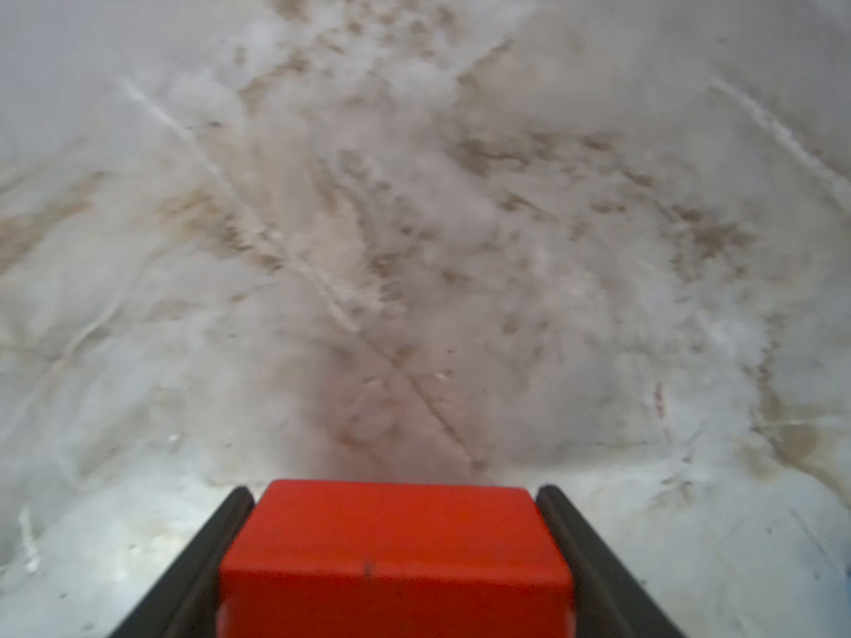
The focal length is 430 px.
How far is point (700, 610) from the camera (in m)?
0.12
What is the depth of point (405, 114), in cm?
11.6
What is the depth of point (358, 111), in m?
0.12
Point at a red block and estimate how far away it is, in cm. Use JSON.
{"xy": [368, 566], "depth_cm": 7.0}
